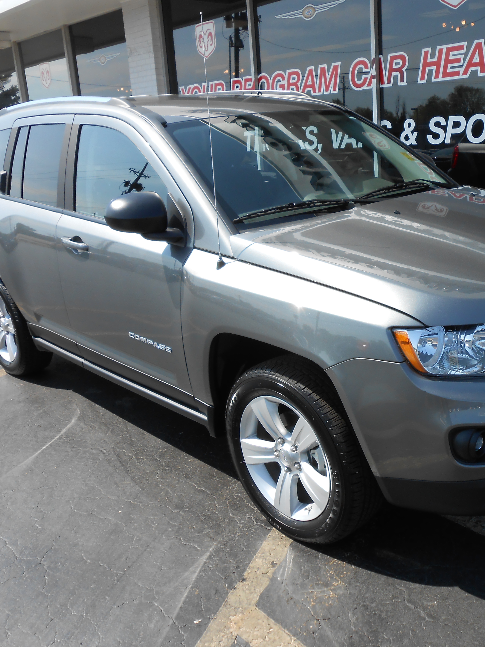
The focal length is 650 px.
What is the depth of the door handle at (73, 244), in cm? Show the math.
Endpoints: (62, 236), (88, 250)
Physical size ≈ 13.4 cm
Apparent size = √((88 − 62)² + (250 − 236)²) = 30 px
Distance from the camera = focal length × physical size / apparent size = 650 × 13.4 / 30 = 290.3 cm
